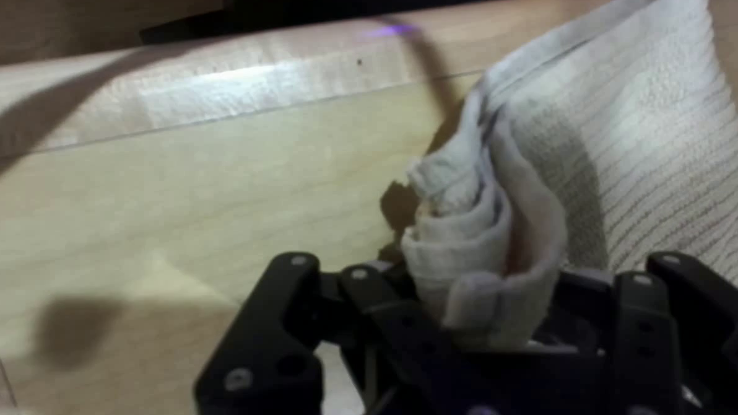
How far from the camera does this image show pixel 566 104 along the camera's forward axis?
160 millimetres

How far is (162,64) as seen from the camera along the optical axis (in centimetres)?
12.7

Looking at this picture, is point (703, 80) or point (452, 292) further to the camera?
point (703, 80)

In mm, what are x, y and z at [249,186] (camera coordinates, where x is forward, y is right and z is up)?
(136, -36, 6)

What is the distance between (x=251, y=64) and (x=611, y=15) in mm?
132

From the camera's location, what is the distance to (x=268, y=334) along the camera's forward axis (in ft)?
0.322

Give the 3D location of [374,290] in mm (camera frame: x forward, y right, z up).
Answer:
(115, 1, -21)

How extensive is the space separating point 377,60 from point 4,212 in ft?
0.363

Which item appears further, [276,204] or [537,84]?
[537,84]

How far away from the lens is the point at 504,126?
0.518 feet

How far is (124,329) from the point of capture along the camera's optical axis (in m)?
0.129

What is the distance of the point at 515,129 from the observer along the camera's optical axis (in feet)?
0.523

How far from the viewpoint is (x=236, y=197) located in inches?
5.31

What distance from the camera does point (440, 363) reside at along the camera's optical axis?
83 mm

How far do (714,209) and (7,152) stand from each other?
0.237m

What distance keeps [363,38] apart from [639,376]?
116 mm

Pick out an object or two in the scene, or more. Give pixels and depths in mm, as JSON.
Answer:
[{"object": "ribbed towel", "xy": [651, 150], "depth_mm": 171}]

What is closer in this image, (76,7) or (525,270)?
(525,270)
